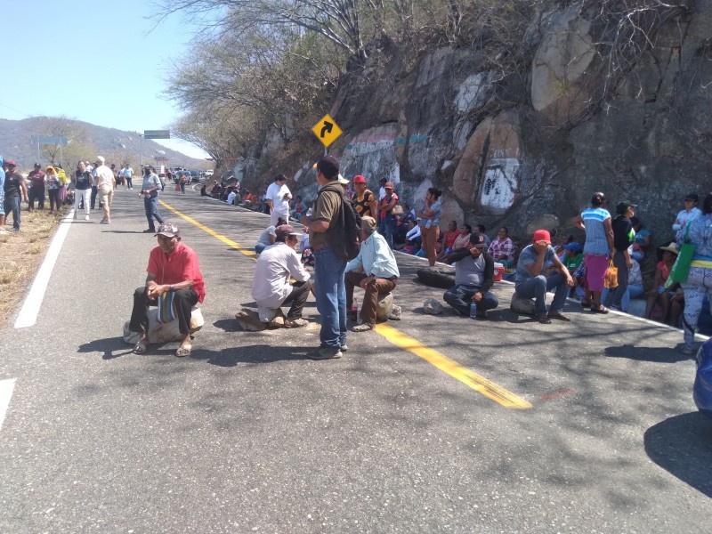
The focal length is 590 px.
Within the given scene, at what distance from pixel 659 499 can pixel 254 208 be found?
25082 mm

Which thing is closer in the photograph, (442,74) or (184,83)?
(442,74)

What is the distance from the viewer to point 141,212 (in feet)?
68.6

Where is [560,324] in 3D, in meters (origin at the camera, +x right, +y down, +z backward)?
(2.57, 0.72, -7.40)

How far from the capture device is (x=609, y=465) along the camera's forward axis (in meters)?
3.82

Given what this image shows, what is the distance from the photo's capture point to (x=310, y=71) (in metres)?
28.4

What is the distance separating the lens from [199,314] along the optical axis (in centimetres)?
611

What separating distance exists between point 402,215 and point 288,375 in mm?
10783

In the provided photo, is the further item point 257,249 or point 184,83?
point 184,83

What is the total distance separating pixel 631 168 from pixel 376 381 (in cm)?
940

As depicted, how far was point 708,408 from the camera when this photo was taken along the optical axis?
13.6 feet

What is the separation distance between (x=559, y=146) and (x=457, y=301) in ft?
25.5

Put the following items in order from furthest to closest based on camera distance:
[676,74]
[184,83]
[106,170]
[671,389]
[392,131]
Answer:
[184,83]
[392,131]
[106,170]
[676,74]
[671,389]

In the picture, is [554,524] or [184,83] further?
[184,83]

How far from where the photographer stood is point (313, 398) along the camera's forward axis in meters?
4.73

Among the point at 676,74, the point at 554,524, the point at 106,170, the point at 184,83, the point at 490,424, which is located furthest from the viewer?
the point at 184,83

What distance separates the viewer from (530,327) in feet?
23.6

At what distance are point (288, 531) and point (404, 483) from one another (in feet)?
2.58

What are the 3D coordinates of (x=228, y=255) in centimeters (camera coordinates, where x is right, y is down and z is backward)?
(-252, -22, -1163)

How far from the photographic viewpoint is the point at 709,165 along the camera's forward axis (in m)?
10.9

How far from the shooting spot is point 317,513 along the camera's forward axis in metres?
3.23

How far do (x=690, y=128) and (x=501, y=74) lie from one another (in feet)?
18.0

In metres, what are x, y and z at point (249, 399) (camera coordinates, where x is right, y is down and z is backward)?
(-0.84, 1.05, -4.66)
